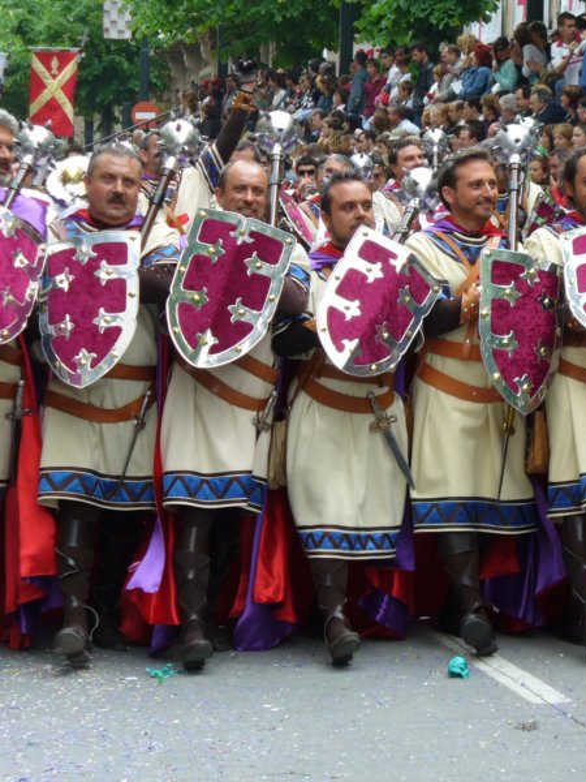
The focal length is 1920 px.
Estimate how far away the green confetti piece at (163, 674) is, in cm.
688.7
